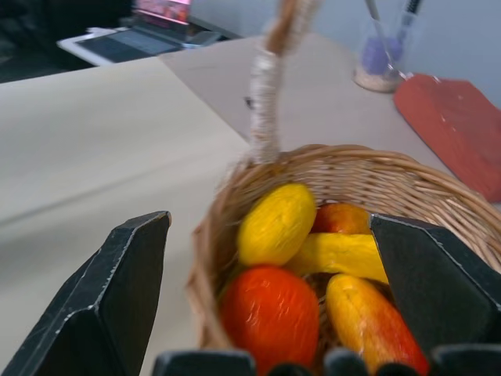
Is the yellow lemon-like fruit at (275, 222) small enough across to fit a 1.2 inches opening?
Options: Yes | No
No
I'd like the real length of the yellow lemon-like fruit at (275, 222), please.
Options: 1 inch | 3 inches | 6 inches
3 inches
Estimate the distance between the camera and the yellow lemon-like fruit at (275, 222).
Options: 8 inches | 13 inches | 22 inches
8 inches
